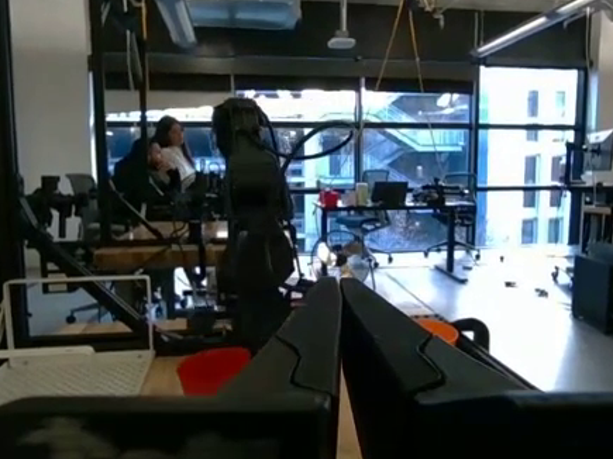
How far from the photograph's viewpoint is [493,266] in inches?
203.85

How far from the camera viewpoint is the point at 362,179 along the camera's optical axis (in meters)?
5.046

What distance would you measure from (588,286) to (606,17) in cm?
308.2

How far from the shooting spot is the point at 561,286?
14.406ft

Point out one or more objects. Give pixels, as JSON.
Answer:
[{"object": "person", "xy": [169, 154]}]

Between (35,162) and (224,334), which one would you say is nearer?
(224,334)

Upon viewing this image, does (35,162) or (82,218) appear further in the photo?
(35,162)

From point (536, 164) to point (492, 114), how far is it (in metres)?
0.761

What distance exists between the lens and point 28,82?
3843 millimetres

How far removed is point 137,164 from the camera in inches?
102.03

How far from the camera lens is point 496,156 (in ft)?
16.934

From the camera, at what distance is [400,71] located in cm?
502.8

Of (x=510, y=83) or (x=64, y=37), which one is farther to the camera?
(x=510, y=83)

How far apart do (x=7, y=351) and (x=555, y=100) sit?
5.774 meters

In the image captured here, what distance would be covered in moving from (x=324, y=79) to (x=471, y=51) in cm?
166.1

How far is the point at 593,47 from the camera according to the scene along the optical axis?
4.814 meters

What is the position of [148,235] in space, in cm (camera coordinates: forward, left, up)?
(199.1, 68.6, -2.7)

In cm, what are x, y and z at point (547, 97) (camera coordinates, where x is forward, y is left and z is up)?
(513.7, -271.4, 148.5)
